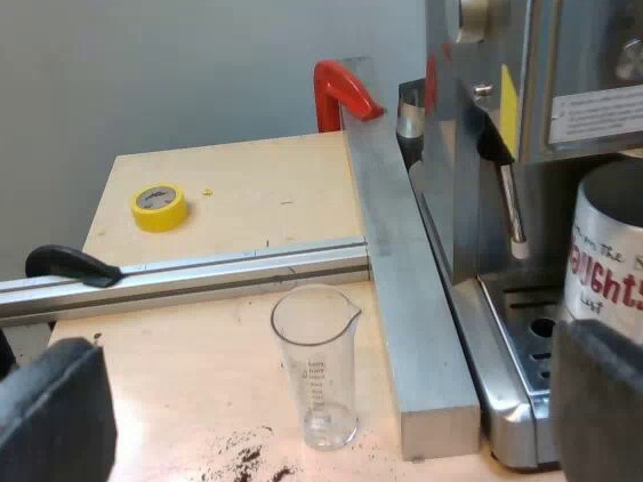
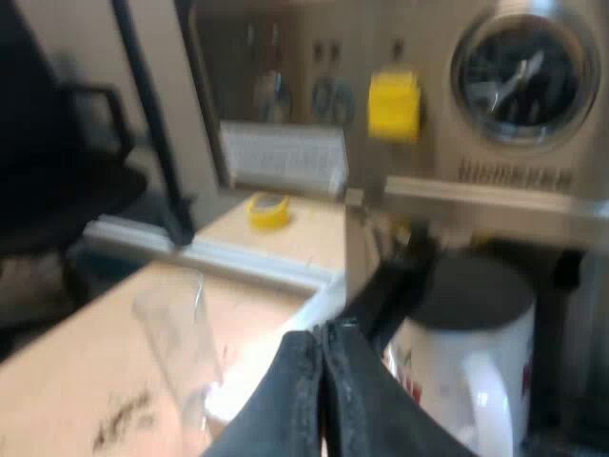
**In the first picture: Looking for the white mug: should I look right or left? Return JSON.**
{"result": "right"}

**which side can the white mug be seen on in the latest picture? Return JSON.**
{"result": "right"}

